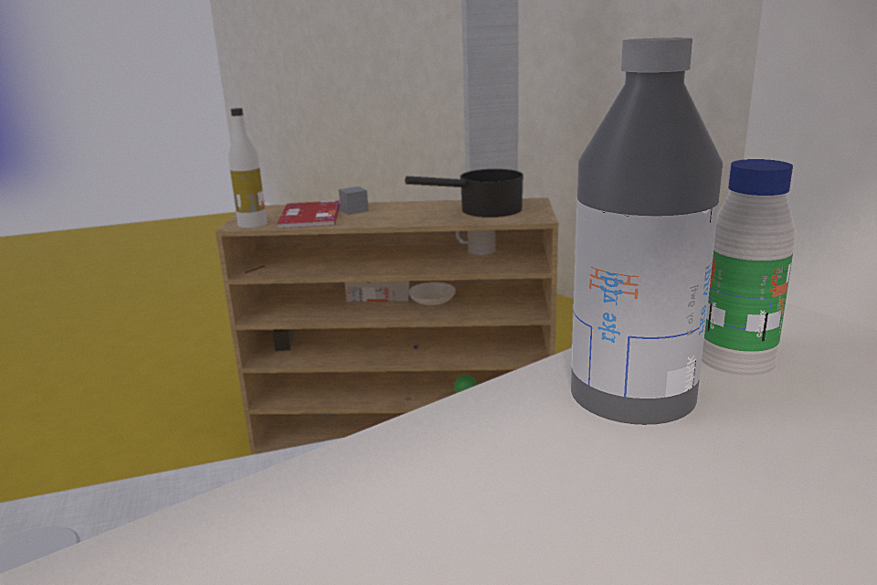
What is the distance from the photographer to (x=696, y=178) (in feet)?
1.013

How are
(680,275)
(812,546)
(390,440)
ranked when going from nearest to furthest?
(812,546), (680,275), (390,440)

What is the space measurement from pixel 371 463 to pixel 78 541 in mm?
301

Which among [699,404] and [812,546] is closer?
[812,546]

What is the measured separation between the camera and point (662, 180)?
307 millimetres

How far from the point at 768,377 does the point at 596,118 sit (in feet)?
8.259

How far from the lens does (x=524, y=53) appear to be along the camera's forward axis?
293.2cm

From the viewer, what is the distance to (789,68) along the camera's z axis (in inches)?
17.56

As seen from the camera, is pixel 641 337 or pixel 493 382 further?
pixel 493 382

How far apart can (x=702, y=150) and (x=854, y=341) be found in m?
0.201

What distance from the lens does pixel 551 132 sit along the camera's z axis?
2.942 m

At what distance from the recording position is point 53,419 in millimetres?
2316

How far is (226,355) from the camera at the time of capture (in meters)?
2.712

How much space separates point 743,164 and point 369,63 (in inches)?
140.10

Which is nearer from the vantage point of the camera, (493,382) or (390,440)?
(390,440)

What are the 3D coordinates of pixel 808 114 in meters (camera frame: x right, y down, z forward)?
(0.233, -0.112, 0.443)

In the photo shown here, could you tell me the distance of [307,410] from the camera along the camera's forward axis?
6.637ft

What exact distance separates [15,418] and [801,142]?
2539mm

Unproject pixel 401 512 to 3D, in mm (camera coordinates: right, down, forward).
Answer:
(-16, 92, 297)

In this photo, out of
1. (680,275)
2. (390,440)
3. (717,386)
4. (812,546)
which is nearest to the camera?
(812,546)

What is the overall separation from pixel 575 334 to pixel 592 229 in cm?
6.1

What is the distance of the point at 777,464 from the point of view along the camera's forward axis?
317 millimetres

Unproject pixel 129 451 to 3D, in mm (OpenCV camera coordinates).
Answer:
(-930, 477, 2123)
